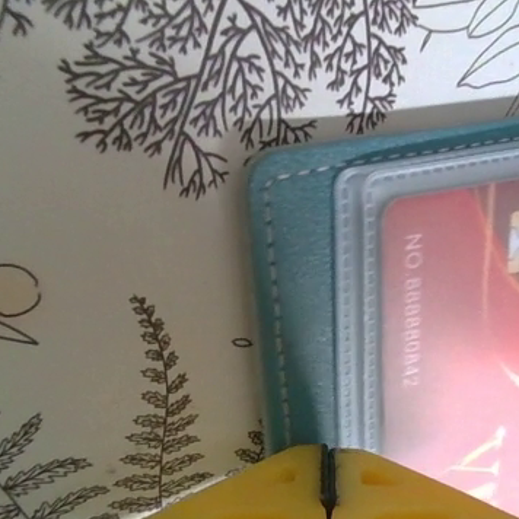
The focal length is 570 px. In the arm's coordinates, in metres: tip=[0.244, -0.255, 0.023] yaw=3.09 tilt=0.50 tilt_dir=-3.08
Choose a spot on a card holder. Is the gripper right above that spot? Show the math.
Card holder: pixel (290, 283)
Going straight down, the gripper lands at: (300, 441)
Offset right in the image ≈ -0.003 m
Offset up in the image ≈ 0.034 m
Image right, in the arm's axes = (cos(yaw), sin(yaw)) = (cos(3.09), sin(3.09)) = (-0.999, 0.052)
Image up, in the arm's axes = (-sin(yaw), cos(yaw)) = (-0.052, -0.999)
Move = offset right * image right + offset up * image up = -0.003 * (-0.999, 0.052) + 0.034 * (-0.052, -0.999) = (0.001, -0.034) m
New position = tip + move = (0.244, -0.255) + (0.001, -0.034) = (0.245, -0.289) m
Distance to move = sqrt(0.001^2 + (-0.034)^2) = 0.034 m
Lined up (within 0.02 m)? 0.034 >= 0.02, so no
